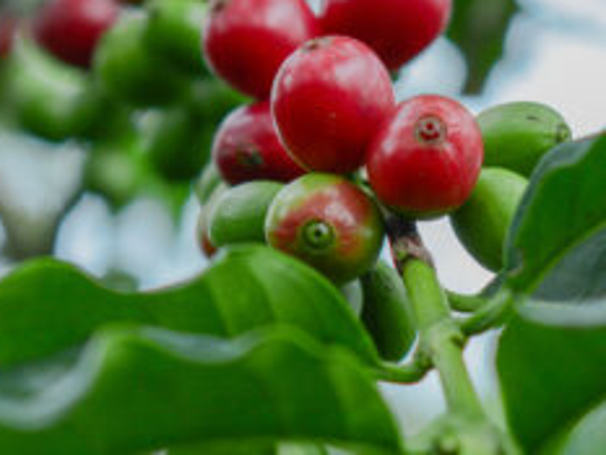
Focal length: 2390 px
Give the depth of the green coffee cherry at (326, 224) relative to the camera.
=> approximately 26.6 cm
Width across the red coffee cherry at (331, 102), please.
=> approximately 1.4 cm
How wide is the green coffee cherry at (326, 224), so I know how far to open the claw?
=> approximately 1.3 cm
